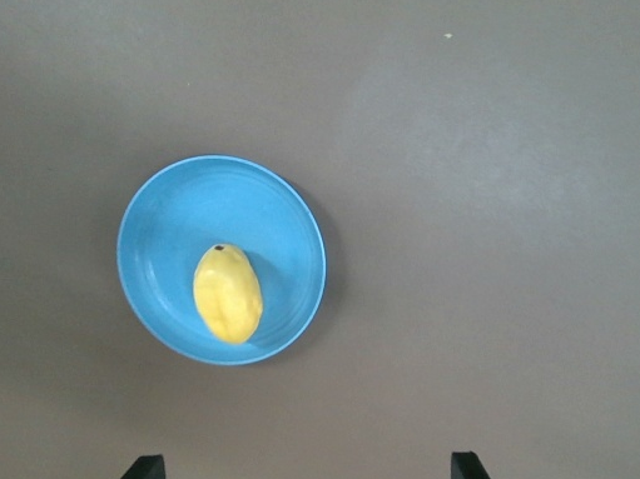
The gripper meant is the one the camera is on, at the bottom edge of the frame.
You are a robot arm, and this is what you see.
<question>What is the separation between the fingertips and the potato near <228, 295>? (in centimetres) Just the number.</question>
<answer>27</answer>
